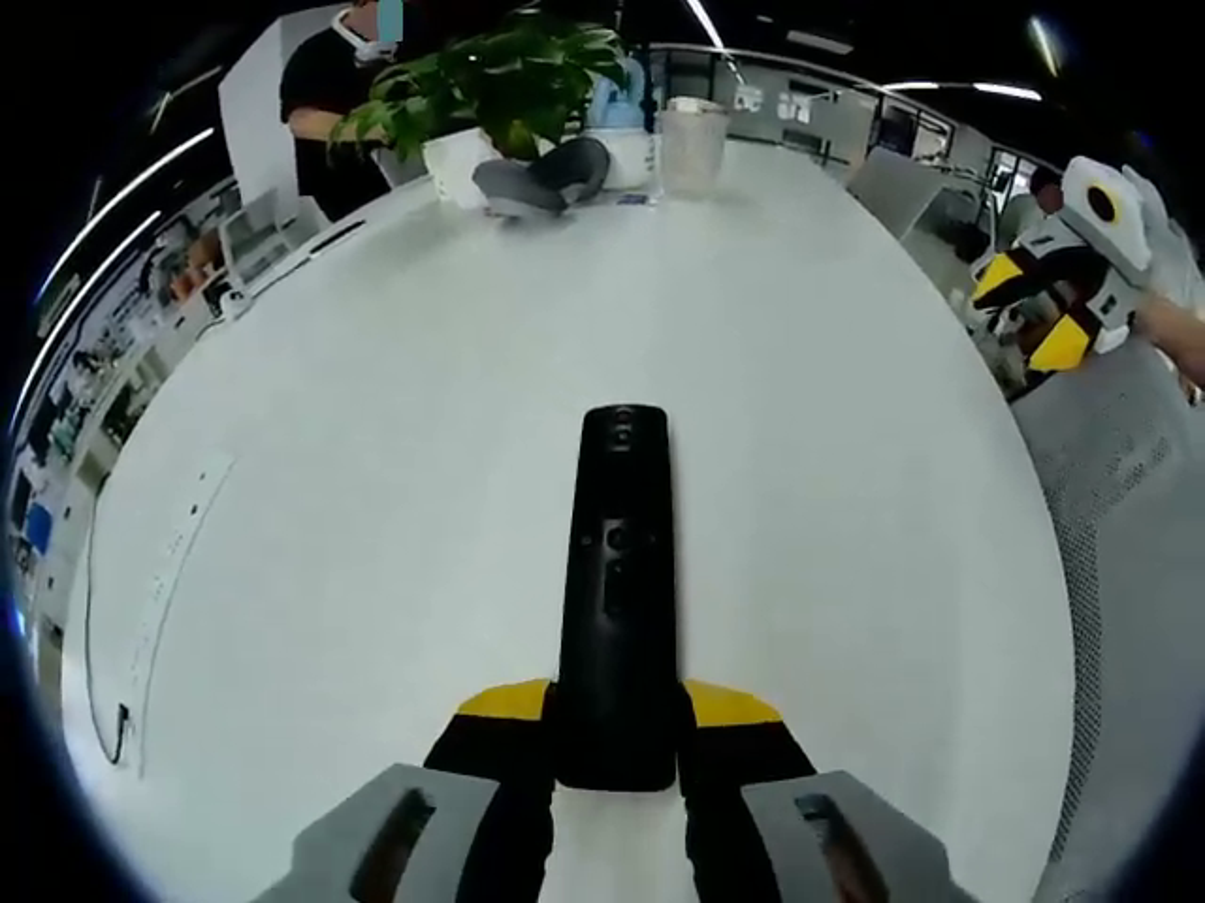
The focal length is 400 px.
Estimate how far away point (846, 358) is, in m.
0.218
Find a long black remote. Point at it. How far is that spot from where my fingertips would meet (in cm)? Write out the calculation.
Where the fingertips would meet: pixel (618, 642), depth ≈ 12.4 cm
Long black remote: pixel (616, 695), depth ≈ 10.2 cm
Ahead = object depth − fingertip depth = 10.2 − 12.4 = -2.2 cm
Right of the fingertips ≈ 0.0 cm
Down from the fingertips ≈ 0.8 cm
Straight-line distance = √(ahead² + right² + down²) = √((-2.2)² + 0.0² + 0.8²) = 2.3 cm
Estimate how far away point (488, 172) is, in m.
0.288
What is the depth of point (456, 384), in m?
0.208
